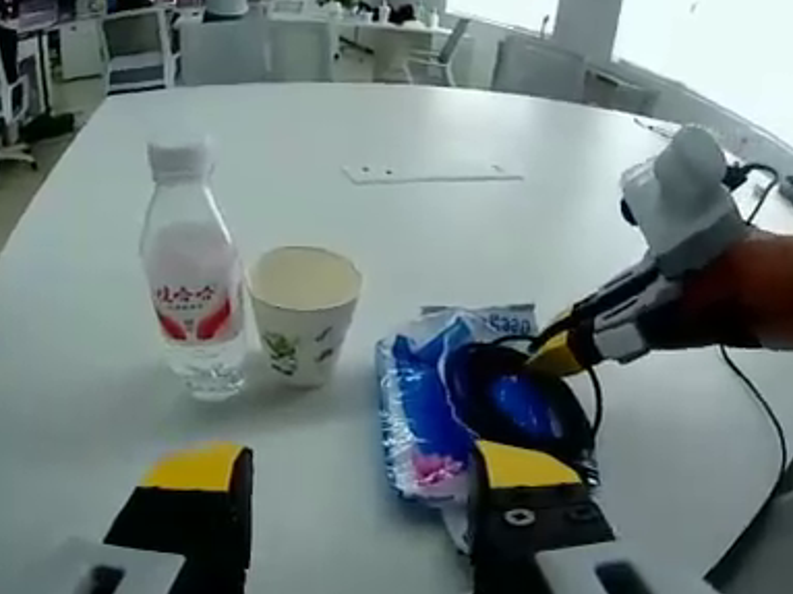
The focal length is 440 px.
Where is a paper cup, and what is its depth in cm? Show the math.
Location: (303, 288)
Endpoints: (275, 372), (316, 248)
Size in pixels = √((316 - 275)² + (372 - 248)²) = 131 px
Real size ≈ 8.9 cm
Distance from the camera = focal length × real size / size in pixels = 440 × 8.9 / 131 = 29.9 cm
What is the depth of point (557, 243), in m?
0.505
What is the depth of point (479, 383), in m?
0.272
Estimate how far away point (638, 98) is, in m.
2.068
